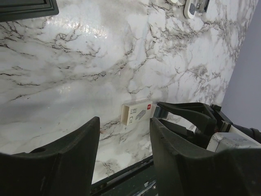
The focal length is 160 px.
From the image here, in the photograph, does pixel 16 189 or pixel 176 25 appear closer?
pixel 16 189

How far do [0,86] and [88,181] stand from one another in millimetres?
102

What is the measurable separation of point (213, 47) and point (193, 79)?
0.114 meters

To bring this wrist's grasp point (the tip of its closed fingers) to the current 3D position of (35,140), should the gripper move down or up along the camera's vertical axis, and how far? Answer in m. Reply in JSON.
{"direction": "down", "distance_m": 0.022}

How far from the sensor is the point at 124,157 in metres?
0.285

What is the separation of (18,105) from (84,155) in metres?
0.088

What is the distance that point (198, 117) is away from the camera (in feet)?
0.737

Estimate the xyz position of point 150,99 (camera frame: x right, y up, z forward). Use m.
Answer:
(0.034, 0.002, 0.285)

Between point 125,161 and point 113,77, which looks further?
point 125,161

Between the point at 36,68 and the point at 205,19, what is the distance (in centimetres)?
34.3

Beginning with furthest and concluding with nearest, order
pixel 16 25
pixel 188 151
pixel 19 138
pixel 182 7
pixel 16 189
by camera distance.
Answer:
pixel 182 7 → pixel 19 138 → pixel 16 25 → pixel 188 151 → pixel 16 189

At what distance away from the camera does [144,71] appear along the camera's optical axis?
24.9 cm

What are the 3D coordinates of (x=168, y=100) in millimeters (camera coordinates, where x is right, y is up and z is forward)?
(77, -1, 333)

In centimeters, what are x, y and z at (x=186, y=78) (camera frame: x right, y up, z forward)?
(12.6, 4.8, 36.2)

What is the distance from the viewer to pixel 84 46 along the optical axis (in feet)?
0.542

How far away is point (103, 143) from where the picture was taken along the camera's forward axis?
0.768 ft

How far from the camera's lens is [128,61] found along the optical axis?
0.217 metres

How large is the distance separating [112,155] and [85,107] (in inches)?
4.28

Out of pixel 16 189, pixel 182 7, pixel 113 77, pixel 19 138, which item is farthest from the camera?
pixel 182 7

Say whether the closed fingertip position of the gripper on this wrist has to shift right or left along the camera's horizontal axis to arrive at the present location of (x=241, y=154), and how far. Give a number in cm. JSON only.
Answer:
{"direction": "right", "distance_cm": 2.9}

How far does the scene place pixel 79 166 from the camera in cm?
8.9

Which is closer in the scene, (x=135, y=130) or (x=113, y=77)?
(x=113, y=77)

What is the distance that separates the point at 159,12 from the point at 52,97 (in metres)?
0.185

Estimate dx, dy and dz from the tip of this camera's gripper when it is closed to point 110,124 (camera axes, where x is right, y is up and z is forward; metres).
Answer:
(-0.024, -0.016, 0.083)

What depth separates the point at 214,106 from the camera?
26.9cm

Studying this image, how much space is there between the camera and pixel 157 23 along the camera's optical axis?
23.5cm

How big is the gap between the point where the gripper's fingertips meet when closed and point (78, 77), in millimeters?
71
